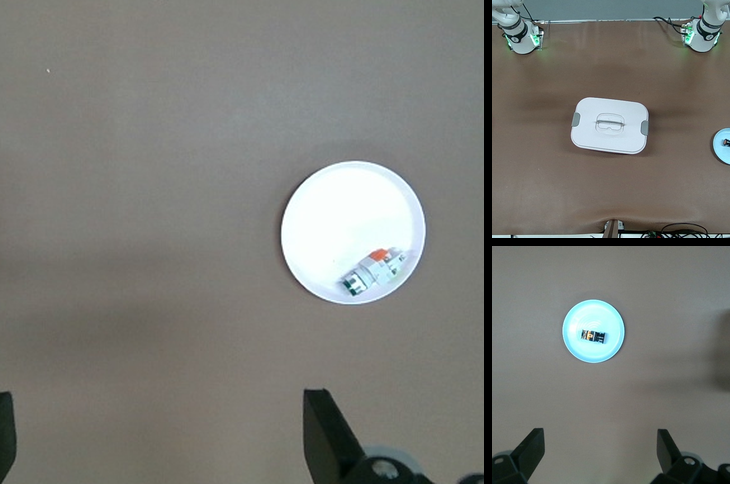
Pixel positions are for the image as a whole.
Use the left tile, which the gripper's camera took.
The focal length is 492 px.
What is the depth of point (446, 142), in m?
0.630
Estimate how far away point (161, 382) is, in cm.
66.6
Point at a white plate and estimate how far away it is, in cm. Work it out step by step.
Location: (341, 213)
Opposite edges: (280, 233), (424, 233)
Size in the image = 424 - 280 = 144 px
Real size ≈ 18.6 cm
Distance = focal length * real size / size in the image = 492 * 18.6 / 144 = 63.6 cm
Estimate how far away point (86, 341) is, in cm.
66.3
